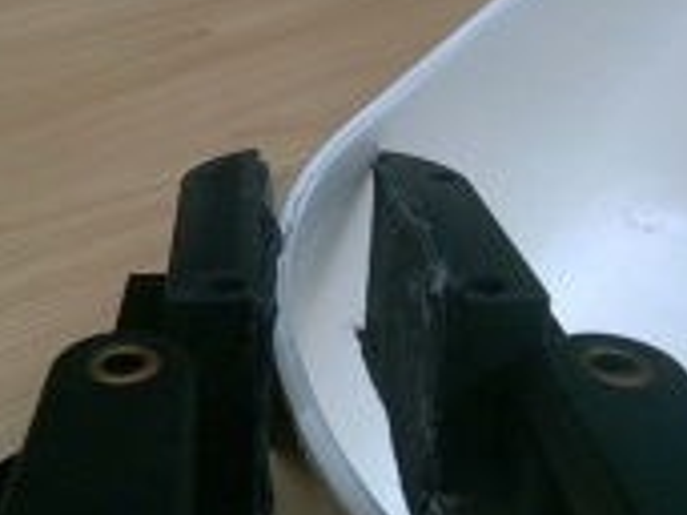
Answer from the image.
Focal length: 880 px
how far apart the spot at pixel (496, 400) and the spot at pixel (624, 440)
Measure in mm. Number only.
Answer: 17
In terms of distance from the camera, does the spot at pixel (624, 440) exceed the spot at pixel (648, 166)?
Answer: no
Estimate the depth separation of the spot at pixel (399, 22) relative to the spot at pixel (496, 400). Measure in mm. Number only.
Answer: 297
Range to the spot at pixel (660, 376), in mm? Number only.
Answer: 74
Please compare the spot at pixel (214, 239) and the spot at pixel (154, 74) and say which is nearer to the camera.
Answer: spot at pixel (214, 239)
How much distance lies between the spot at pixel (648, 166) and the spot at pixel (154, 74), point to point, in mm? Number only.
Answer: 176
